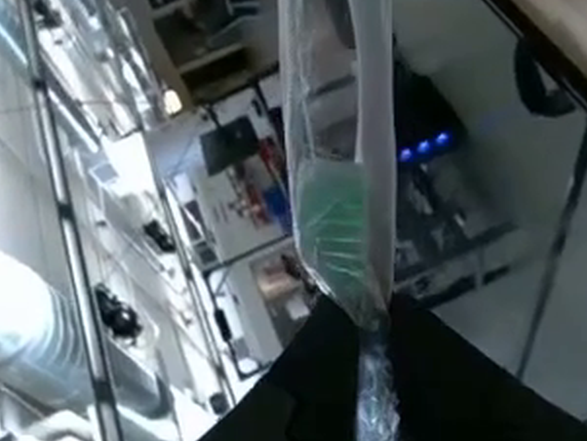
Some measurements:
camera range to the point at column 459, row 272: 3.97m
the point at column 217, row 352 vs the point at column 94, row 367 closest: The point at column 94, row 367
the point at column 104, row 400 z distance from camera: 3.35m
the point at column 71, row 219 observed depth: 4.08m
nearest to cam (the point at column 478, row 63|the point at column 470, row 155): The point at column 478, row 63
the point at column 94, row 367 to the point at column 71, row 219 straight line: 1.07m
